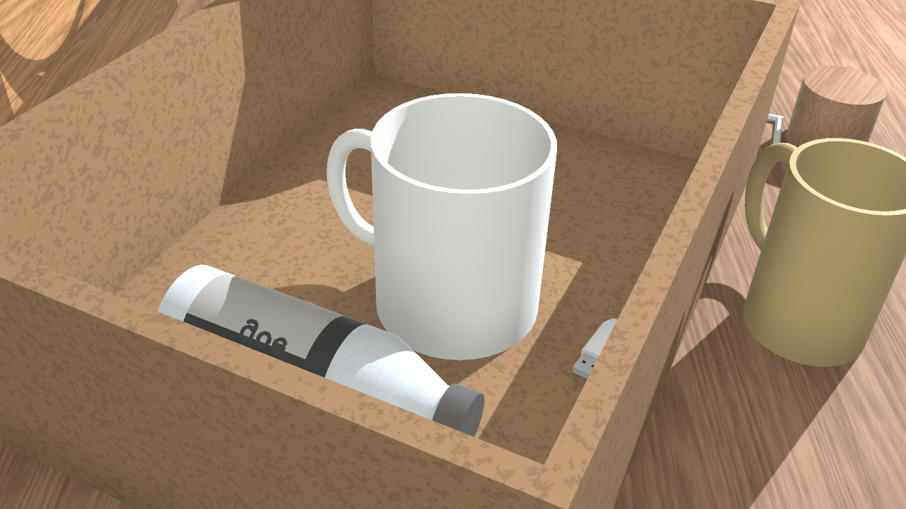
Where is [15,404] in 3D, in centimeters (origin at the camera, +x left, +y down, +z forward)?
(18.8, 6.5, 39.2)

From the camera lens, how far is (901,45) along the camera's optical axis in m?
0.773

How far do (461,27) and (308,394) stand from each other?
40.9cm

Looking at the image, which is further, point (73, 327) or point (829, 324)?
point (829, 324)

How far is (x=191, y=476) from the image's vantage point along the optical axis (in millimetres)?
356

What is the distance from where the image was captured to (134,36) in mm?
1354

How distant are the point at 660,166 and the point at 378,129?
0.807 feet

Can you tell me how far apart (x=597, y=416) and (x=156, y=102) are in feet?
1.019

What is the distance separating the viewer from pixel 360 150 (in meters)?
0.618

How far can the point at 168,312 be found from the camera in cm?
42.5

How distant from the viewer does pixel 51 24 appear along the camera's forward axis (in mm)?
1072

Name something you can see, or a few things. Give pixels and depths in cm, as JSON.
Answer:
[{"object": "mug", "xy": [824, 247], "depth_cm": 43.3}]

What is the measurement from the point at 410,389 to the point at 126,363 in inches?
4.78

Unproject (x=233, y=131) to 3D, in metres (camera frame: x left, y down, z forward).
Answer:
(0.133, -0.075, 0.556)

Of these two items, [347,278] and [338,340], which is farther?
[347,278]

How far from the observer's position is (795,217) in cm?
43.9

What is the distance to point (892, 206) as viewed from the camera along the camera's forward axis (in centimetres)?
46.3

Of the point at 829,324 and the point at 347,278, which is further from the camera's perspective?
the point at 347,278
